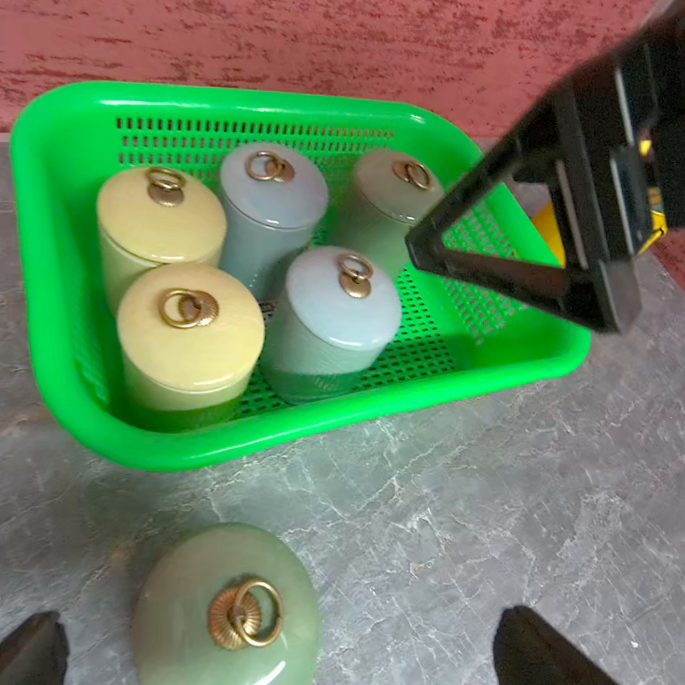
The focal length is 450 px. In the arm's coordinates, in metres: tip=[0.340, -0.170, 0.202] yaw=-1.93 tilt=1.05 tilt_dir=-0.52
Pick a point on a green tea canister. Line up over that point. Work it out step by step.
Green tea canister: pixel (225, 635)
Going straight down, the gripper lands at: (213, 651)
Offset right in the picture ~ 0.004 m
Offset up in the picture ~ 0.005 m
Picture right, in the arm's axes = (cos(yaw), sin(yaw)) = (cos(-1.93), sin(-1.93)) = (-0.352, -0.936)
Picture up, in the arm's axes = (-sin(yaw), cos(yaw)) = (0.936, -0.352)
Move = offset right * picture right + offset up * picture up = 0.004 * (-0.352, -0.936) + 0.005 * (0.936, -0.352) = (0.003, -0.006) m
Target = tip + move = (0.340, -0.170) + (0.003, -0.006) = (0.343, -0.176) m
Distance to move = sqrt(0.003**2 + (-0.006)**2) = 0.007 m
Lined up already (within 0.02 m)? 0.007 < 0.02, so yes
